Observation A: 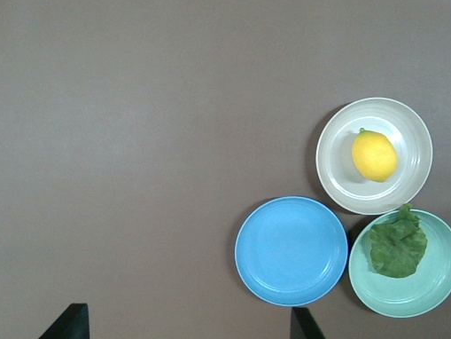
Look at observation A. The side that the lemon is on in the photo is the right.
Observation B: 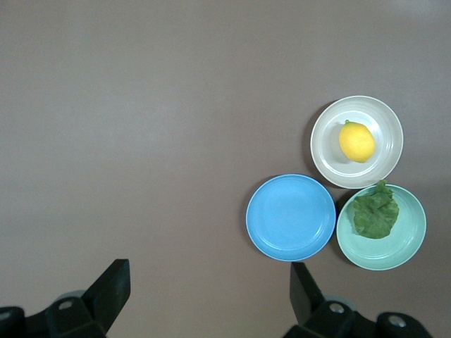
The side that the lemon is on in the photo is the right.
